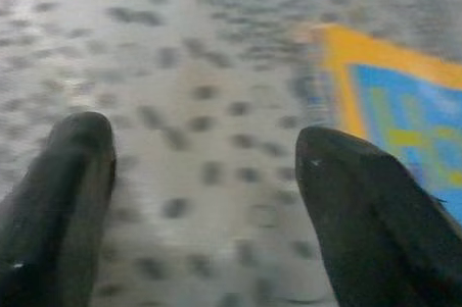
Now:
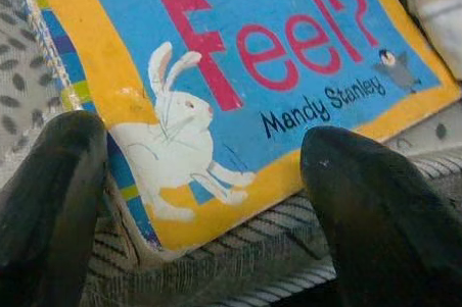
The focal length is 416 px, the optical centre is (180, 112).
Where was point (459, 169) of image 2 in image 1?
out of view
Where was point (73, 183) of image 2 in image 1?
on the gripper
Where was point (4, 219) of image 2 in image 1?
on the gripper
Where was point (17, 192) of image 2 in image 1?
on the gripper
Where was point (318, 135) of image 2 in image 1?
on the gripper
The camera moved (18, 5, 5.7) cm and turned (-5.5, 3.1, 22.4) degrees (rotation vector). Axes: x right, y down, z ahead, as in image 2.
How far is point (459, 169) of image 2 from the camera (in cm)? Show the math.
In image 1: out of view, so can't triangulate
Depth by eye ≈ 15.6 cm
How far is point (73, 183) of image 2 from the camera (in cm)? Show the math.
In image 1: it moves with the camera, so can't triangulate
Depth by eye ≈ 7.5 cm
